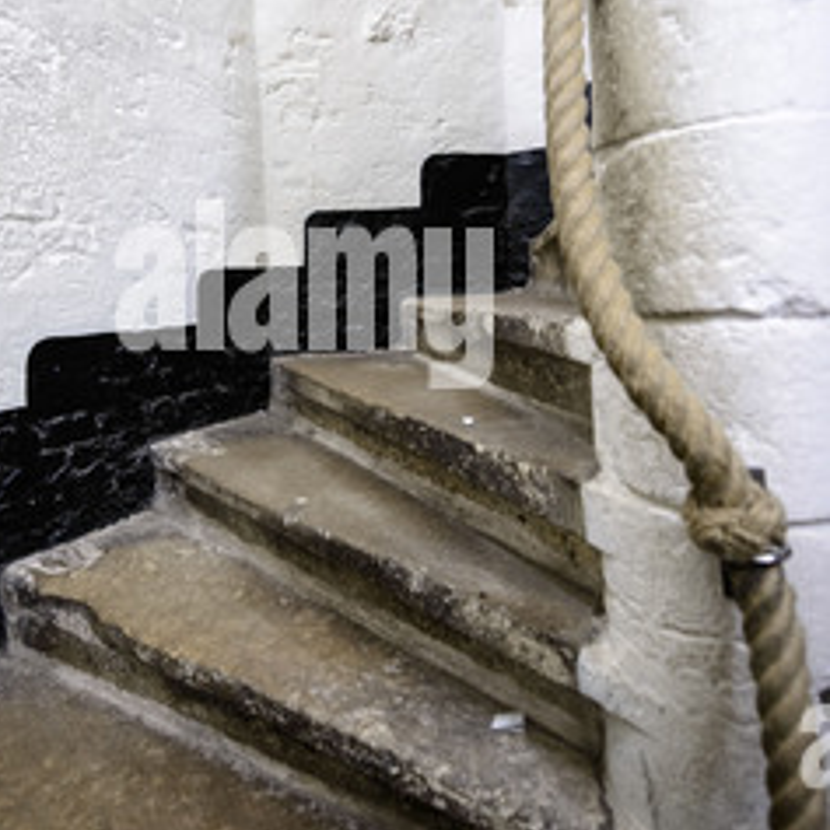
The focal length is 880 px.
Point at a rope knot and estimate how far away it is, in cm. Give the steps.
Pixel: (737, 527)
Endpoints: (688, 527), (786, 523)
Size in pixels = sqrt((786 - 688)^2 + (527 - 523)^2) = 98 px
Real size: about 7.8 cm
Distance from the camera = focal length * real size / size in pixels = 880 * 7.8 / 98 = 70.0 cm
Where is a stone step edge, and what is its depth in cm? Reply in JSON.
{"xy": [313, 747], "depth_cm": 108.3}
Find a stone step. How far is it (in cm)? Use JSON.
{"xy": [320, 698], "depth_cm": 110.2}
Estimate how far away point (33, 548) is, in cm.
154.5
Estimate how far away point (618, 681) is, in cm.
86.8
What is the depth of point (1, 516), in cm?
149.1
